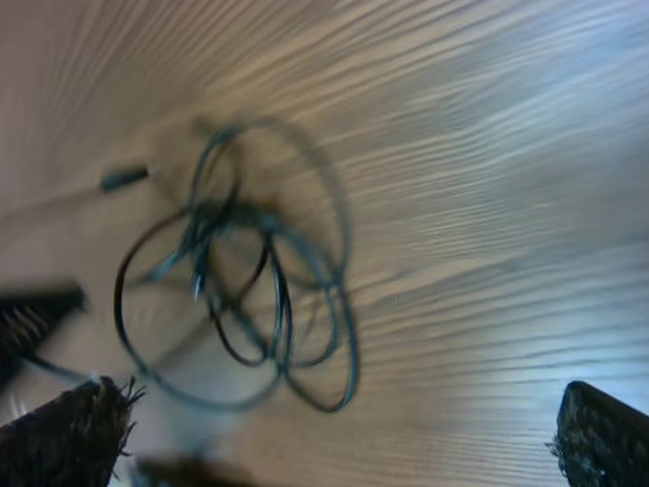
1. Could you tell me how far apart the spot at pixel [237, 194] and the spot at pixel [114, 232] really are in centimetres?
20 cm
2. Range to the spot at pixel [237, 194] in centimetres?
35 cm
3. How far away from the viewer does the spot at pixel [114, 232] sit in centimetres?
48 cm
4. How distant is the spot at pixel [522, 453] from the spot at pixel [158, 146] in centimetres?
37 cm
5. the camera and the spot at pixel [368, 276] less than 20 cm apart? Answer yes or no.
no
